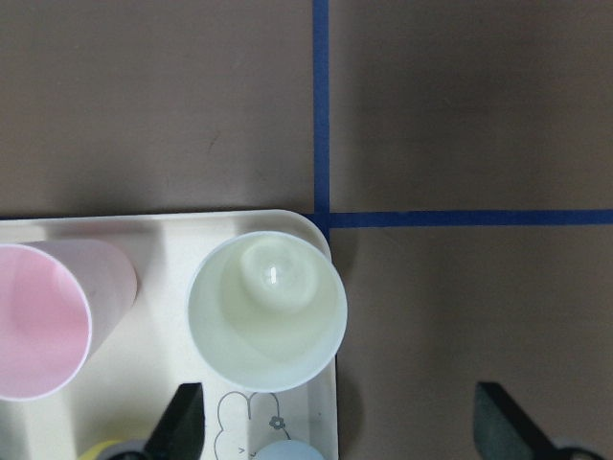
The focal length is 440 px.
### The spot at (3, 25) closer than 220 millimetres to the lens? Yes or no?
No.

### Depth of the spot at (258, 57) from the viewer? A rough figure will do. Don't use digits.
Two hundred seventy-six millimetres.

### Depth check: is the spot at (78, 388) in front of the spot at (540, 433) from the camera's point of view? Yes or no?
No.

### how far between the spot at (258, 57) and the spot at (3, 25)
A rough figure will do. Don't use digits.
One hundred sixty millimetres.

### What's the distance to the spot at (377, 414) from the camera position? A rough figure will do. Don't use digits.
Three hundred five millimetres.

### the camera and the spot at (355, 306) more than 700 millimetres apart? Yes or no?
No.

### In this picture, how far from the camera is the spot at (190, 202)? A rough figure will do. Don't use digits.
Two hundred eighty-seven millimetres.

